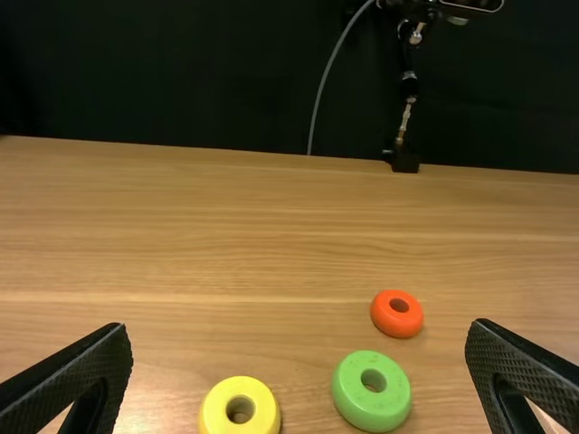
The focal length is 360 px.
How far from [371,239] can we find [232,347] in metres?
0.21

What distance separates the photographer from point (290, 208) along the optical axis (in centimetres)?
45.4

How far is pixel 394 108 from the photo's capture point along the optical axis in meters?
0.68

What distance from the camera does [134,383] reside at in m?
0.23

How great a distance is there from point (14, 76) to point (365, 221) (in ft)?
1.97

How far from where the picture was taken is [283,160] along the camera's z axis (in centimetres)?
58.8

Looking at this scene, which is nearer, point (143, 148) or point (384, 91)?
point (143, 148)

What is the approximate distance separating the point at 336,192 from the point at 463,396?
0.31 meters

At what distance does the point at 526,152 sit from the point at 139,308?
82.8 centimetres

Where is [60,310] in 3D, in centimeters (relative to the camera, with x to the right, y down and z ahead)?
(-18.2, 7.5, 27.4)

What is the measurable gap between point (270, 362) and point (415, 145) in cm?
60.4

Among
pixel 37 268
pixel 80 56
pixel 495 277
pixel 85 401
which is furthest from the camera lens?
pixel 80 56

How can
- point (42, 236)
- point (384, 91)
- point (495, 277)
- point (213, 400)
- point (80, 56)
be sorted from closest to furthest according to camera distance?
point (213, 400) → point (42, 236) → point (495, 277) → point (80, 56) → point (384, 91)

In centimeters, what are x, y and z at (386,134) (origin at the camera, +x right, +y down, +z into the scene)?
(18.6, -16.1, 70.0)

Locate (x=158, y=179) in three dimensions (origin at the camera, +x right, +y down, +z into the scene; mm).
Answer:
(-183, -49, 483)

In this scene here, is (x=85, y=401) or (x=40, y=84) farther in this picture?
(x=40, y=84)

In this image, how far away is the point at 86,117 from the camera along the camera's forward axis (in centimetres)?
61.0

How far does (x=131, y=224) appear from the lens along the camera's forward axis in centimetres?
38.5

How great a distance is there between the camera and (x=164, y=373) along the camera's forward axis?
23.9 cm

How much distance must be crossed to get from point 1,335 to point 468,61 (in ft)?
2.53

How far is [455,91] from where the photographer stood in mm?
685

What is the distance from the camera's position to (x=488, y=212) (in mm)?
508

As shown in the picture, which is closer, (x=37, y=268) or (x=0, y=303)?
(x=0, y=303)
